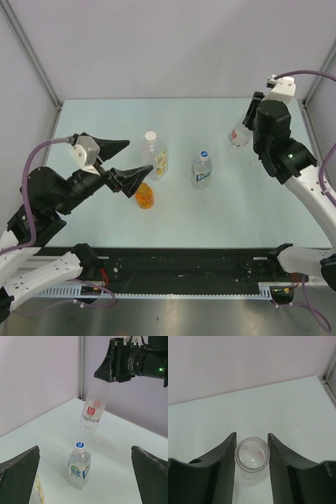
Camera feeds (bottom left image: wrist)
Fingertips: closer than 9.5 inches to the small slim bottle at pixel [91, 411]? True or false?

False.

